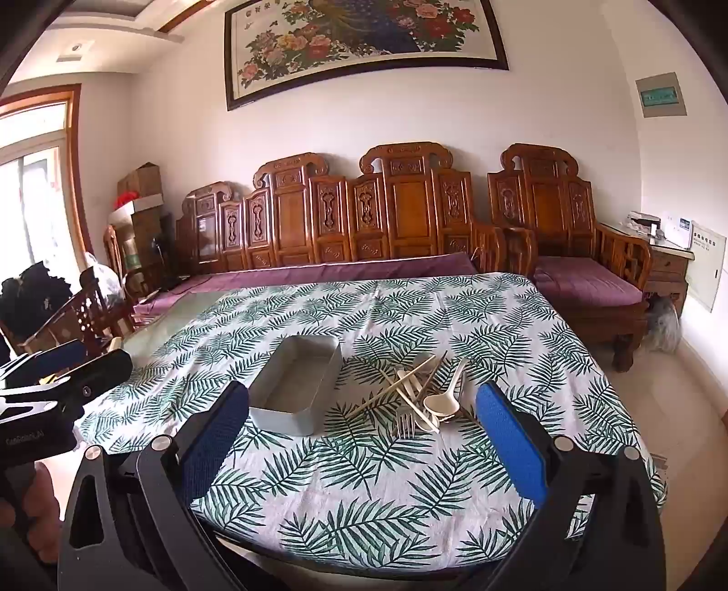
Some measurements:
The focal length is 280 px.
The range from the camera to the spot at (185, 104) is 4.7 feet.
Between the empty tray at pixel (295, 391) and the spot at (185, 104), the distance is 7.8 feet.
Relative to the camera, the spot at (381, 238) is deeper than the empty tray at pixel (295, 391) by 3.4 feet.
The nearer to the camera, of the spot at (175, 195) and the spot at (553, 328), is the spot at (553, 328).
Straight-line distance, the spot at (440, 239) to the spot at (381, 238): 1.1 feet.
